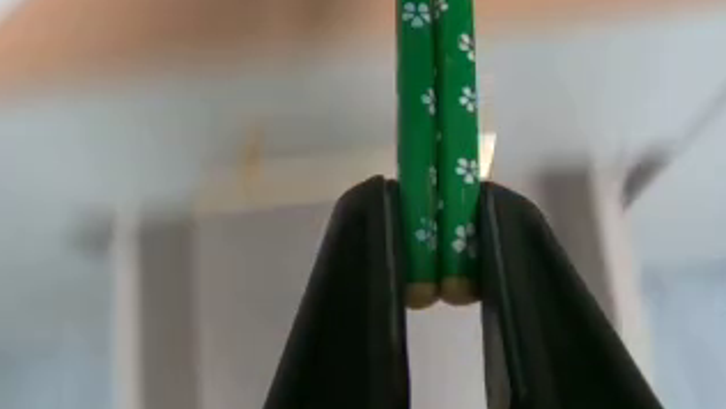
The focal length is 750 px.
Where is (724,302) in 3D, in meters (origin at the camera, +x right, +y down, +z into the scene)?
(0.459, 0.125, 0.943)

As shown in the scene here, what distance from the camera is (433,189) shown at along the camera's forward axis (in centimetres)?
14.2

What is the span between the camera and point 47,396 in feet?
3.348

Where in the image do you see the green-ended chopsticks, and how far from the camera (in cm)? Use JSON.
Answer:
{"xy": [433, 67], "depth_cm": 15.2}

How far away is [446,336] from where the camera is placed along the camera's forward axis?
24.95 inches

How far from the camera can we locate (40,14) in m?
0.283

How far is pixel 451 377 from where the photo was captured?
2.048 feet

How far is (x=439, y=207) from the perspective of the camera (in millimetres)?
141

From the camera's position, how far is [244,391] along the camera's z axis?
0.617 meters

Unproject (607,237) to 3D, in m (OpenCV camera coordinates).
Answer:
(0.160, 0.023, 0.490)

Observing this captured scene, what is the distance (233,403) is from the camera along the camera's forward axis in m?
0.616
